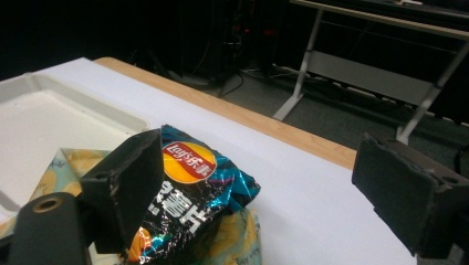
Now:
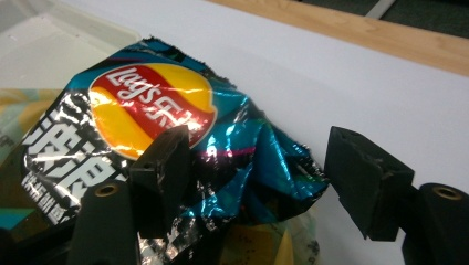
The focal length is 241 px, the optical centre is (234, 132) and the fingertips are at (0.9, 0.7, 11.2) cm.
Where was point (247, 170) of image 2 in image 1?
[230, 188]
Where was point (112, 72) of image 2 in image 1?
[168, 146]
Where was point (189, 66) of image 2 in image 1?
[198, 143]
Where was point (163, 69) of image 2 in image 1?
[193, 146]
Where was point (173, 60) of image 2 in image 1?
[186, 139]
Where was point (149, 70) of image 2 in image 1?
[184, 145]
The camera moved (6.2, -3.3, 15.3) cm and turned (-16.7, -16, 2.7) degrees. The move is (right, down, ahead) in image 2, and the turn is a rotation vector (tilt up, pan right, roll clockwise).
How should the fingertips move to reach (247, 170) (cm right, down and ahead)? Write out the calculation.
In image 1: (230, 188)
Lens distortion: small
With the camera's turn undone = (230, 188) rotated by (16.7, 16, -2.7) degrees = (300, 116)
Parallax in y = 116 - 170 = -54 px
Pixels from centre = 116 - 132 = -16 px
Depth = (focal length · move down - pixels from centre · move ahead) / parallax = (241 · (-3.3) - (-16) · 15.3) / (-54) = (-795.3 - (-244.8)) / (-54) = -550.5 / (-54) = 10.2 cm
Right of the camera = (x - centre x) · depth / focal length = (247 - 234) · 10.2 / 241 = 0.6 cm
Down from the camera = (y - centre y) · depth / focal length = (170 - 132) · 10.2 / 241 = 1.6 cm
Offset = (right, down, depth) - fingertips = (0.6, 1.6, 10.2) - (0.9, 0.7, 11.2) = (-0.3, 0.9, -1.0) cm
Would the fingertips close on that exact spot? yes
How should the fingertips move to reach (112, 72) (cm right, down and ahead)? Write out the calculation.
In image 1: (168, 146)
Lens distortion: small
With the camera's turn undone = (168, 146) rotated by (16.7, 16, -2.7) degrees = (236, 77)
Parallax in x = 236 - 112 = 124 px
Pixels from centre = 236 - 234 = 2 px
Depth = (focal length · move right - pixels from centre · move ahead) / parallax = (241 · 6.2 - 2 · 15.3) / 124 = (1494.2 - 30.6) / 124 = 1463.6 / 124 = 11.8 cm
Right of the camera = (x - centre x) · depth / focal length = (112 - 234) · 11.8 / 241 = -6.0 cm
Down from the camera = (y - centre y) · depth / focal length = (72 - 132) · 11.8 / 241 = -2.9 cm
Offset = (right, down, depth) - fingertips = (-6.0, -2.9, 11.8) - (0.9, 0.7, 11.2) = (-6.9, -3.6, 0.6) cm
Would the fingertips close on that exact spot? no
